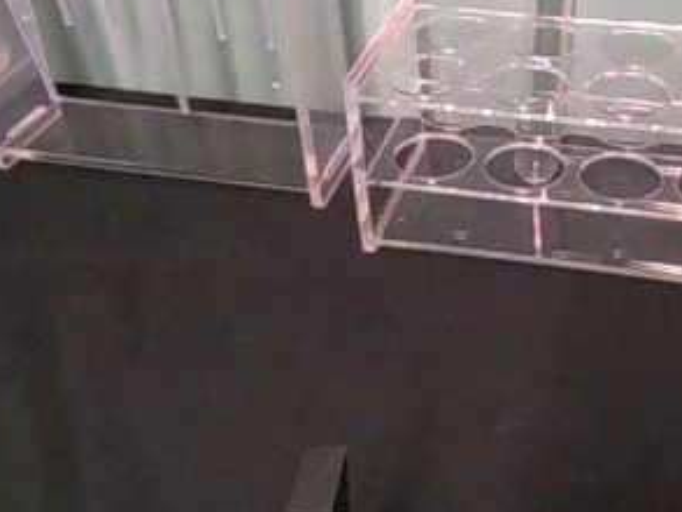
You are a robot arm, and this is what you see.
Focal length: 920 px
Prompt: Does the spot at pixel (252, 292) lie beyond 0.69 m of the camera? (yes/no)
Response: No.

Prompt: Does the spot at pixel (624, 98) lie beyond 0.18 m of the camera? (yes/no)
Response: Yes.

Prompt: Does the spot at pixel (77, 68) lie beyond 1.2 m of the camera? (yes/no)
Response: No.

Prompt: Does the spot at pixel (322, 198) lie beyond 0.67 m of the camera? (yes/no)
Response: No.

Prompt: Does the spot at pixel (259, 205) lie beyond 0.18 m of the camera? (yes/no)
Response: Yes.

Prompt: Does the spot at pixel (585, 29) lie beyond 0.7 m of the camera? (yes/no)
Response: No.

